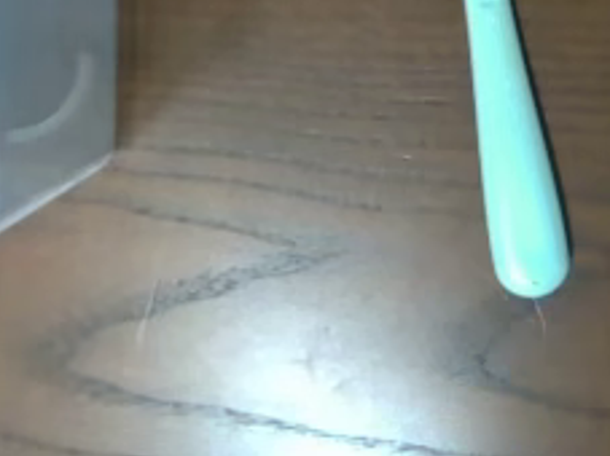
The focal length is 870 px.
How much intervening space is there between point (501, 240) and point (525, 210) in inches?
0.45

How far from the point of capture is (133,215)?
282 millimetres

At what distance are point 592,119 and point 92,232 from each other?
159mm

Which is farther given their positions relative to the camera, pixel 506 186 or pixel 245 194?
pixel 245 194

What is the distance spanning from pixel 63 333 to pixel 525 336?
5.94 inches

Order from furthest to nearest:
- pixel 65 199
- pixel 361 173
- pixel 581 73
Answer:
pixel 65 199, pixel 361 173, pixel 581 73

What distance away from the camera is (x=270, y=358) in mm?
285

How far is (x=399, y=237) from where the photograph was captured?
0.266 metres

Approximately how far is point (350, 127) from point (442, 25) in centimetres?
4.0

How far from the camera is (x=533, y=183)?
249mm

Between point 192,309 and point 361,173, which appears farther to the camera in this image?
point 192,309

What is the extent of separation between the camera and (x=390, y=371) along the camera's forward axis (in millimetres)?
277

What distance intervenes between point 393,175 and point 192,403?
0.103 meters

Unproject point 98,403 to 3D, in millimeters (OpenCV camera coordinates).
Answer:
(-69, 59, 301)

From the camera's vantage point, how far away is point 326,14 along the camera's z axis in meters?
0.254

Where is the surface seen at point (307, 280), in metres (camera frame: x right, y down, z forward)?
(0.001, 0.016, 0.275)

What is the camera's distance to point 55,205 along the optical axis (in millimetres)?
286

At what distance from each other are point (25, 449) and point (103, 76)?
0.441ft

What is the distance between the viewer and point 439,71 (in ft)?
0.824

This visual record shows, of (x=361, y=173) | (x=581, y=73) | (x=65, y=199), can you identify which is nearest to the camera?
(x=581, y=73)

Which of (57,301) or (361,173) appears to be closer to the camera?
(361,173)

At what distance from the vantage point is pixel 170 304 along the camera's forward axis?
0.287m

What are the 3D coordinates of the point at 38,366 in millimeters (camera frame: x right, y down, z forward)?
(-88, 46, 302)
